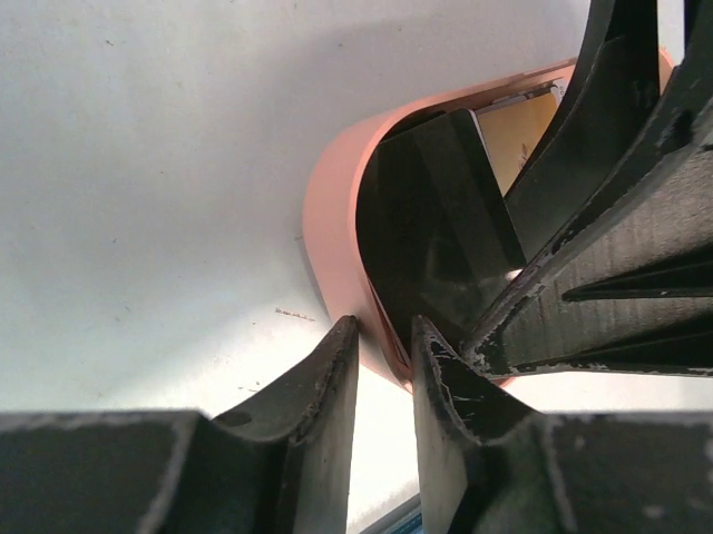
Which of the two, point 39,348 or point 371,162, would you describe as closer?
point 39,348

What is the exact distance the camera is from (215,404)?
0.16 m

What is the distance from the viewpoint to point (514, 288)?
126 millimetres

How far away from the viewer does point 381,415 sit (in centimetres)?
19.2

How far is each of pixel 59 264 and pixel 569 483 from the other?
0.469 feet

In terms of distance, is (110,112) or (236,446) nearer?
(236,446)

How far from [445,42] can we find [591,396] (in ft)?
0.67

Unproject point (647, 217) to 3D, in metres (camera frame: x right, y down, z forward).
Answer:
(0.068, -0.012, 0.106)

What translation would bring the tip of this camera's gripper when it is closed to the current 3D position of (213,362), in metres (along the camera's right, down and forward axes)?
(-0.055, 0.012, 0.009)

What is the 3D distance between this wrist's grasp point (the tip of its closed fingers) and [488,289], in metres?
0.04

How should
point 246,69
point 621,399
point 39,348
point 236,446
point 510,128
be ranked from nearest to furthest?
point 236,446
point 39,348
point 246,69
point 510,128
point 621,399

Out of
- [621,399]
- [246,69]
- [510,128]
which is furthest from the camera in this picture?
[621,399]

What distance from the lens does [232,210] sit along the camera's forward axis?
0.516ft

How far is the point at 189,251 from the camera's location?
0.15 metres

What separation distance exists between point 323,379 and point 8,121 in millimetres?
107

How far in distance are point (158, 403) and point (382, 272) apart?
0.08m

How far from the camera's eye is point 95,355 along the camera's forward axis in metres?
0.14

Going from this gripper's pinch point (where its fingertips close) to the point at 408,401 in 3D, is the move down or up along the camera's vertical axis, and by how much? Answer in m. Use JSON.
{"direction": "down", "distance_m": 0.038}

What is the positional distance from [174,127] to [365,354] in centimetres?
9.1

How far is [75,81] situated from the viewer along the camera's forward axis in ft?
0.44

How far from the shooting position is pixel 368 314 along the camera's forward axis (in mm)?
137

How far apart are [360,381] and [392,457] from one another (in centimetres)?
3.9

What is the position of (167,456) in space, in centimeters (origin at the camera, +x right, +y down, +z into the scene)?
(-1.3, 1.3, 3.3)

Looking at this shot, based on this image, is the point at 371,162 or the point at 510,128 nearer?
the point at 371,162

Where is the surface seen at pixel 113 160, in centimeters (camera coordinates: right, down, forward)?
(-6.9, -3.0, 14.0)

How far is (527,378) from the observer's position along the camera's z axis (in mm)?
235

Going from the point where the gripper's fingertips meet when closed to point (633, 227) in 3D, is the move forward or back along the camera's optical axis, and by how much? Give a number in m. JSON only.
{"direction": "back", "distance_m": 0.041}
